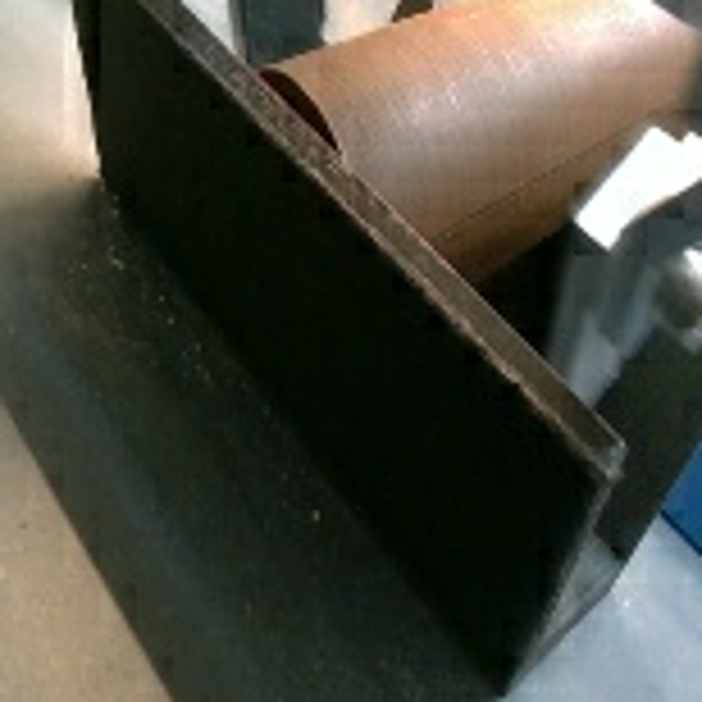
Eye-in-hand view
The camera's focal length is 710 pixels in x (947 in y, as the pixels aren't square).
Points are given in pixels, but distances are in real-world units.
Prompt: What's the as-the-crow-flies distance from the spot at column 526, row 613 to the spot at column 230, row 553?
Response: 40 millimeters

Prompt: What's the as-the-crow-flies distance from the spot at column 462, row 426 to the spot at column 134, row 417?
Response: 47 millimeters

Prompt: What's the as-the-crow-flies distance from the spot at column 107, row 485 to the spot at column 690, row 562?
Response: 222 millimeters

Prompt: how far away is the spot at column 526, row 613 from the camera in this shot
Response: 95 millimeters

